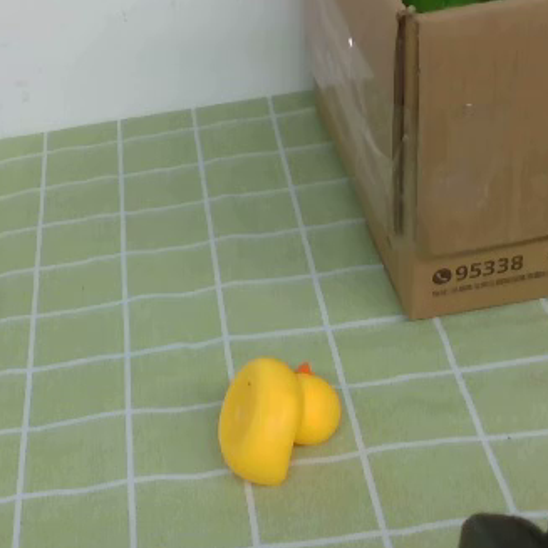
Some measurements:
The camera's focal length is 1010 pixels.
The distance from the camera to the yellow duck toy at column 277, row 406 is 400 millimeters.
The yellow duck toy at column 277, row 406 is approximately 51 millimeters in width.
